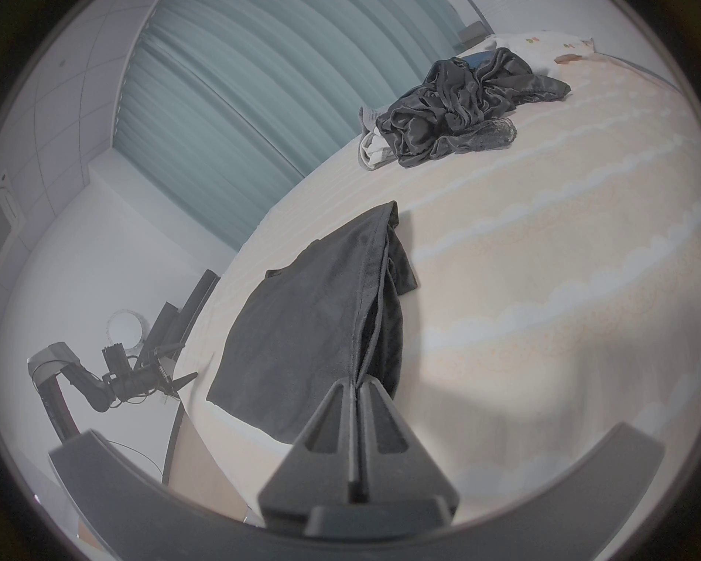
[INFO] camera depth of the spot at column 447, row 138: 190 mm.
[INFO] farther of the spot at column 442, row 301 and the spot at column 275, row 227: The spot at column 275, row 227.
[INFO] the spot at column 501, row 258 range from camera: 101 mm.
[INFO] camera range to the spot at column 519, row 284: 86 mm.
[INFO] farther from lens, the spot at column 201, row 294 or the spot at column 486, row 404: The spot at column 201, row 294.
